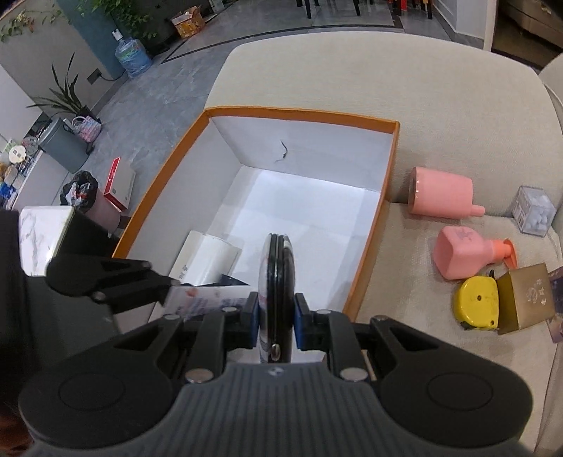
### Give the depth of the spot at (x=463, y=282) relative to the camera.
22.5 centimeters.

### Give the depth of the spot at (x=325, y=156) relative to the camera.
25.6 centimeters.

### Give the depth of the spot at (x=204, y=40) relative to the camera.
173.0 centimeters.

### Give the depth of the spot at (x=301, y=39) relative to the camera.
32.4 centimeters.

### Give the depth of the spot at (x=153, y=150) relative to the camera.
112.8 centimeters.

### Give the depth of the spot at (x=262, y=98) relative to the camera.
32.4 centimeters.

### What distance is there between the spot at (x=463, y=282) and the spot at (x=325, y=156)?
19.8 centimeters.

### Give me the depth of the spot at (x=221, y=30).
176.2 centimeters.

